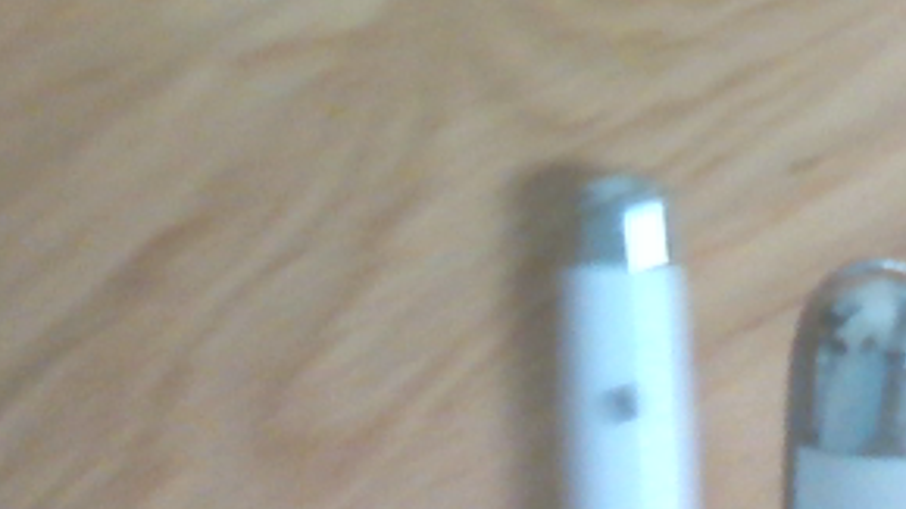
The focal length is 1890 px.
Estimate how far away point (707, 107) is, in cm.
28.0
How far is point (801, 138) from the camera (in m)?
0.28
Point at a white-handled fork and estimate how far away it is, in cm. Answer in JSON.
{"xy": [626, 498], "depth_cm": 26.1}
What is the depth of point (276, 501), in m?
0.28
